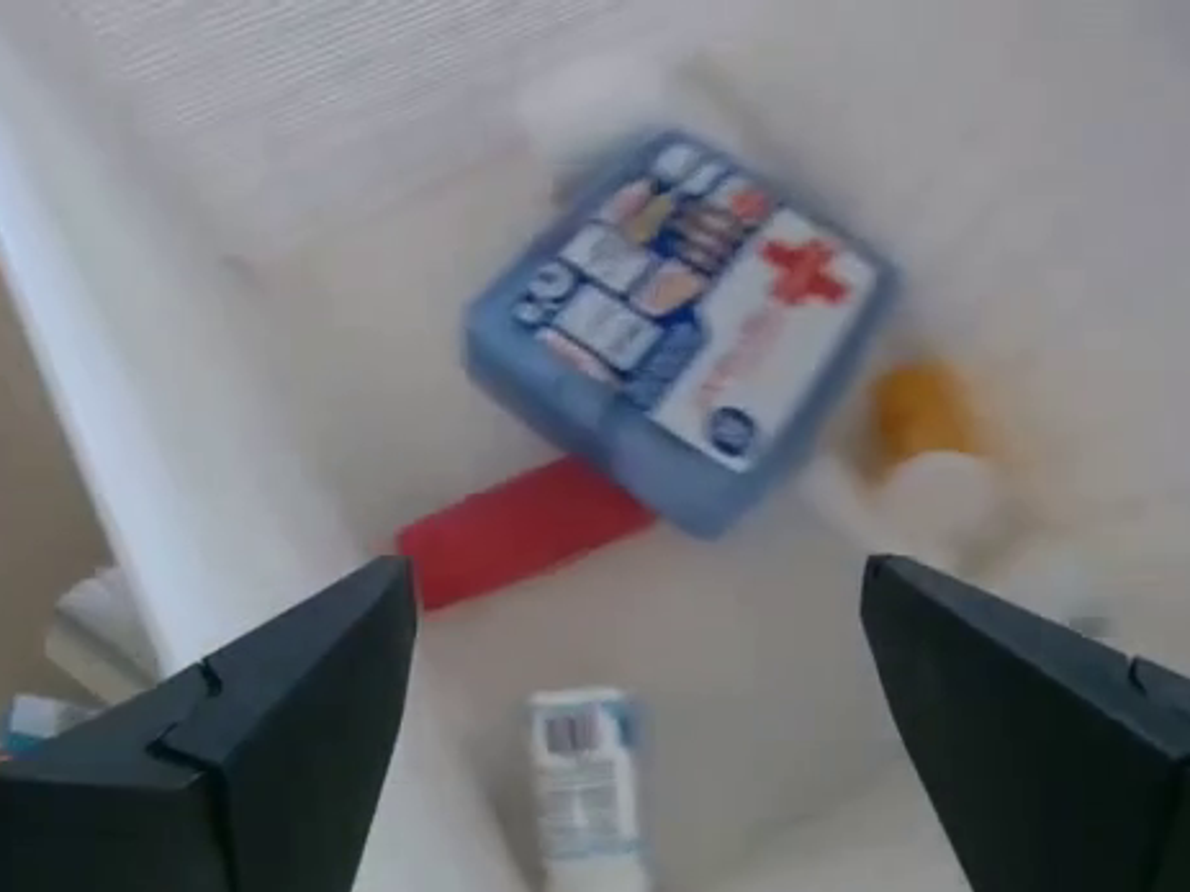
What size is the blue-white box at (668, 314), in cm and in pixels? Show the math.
Actual size ≈ 13.9 cm
Endpoints: (543, 231), (824, 417)
Size in the image = √((824 - 543)² + (417 - 231)²) = 337 px
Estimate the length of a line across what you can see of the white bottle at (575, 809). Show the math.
Actual size ≈ 3.9 cm
Endpoints: (534, 813), (642, 803)
Size in the image = √((642 - 534)² + (813 - 803)²) = 108 px
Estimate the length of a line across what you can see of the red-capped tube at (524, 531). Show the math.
Actual size ≈ 4.1 cm
Endpoints: (504, 483), (542, 573)
Size in the image = √((542 - 504)² + (573 - 483)²) = 98 px
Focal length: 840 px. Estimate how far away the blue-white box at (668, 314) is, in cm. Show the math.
Depth = focal length × actual size / size in the image = 840 × 13.9 / 337 = 34.6 cm
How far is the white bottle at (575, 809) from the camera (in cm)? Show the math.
Depth = focal length × actual size / size in the image = 840 × 3.9 / 108 = 30.3 cm
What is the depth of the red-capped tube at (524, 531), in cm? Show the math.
Depth = focal length × actual size / size in the image = 840 × 4.1 / 98 = 35.1 cm
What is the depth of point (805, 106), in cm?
38.9
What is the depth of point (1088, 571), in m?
0.350
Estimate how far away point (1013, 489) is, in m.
0.374
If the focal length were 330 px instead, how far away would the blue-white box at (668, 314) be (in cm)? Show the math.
Depth = focal length × actual size / size in the image = 330 × 13.9 / 337 = 13.6 cm
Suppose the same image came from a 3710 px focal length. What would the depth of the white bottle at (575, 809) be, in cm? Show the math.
Depth = focal length × actual size / size in the image = 3710 × 3.9 / 108 = 134.0 cm
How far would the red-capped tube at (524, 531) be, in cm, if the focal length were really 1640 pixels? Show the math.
Depth = focal length × actual size / size in the image = 1640 × 4.1 / 98 = 68.6 cm
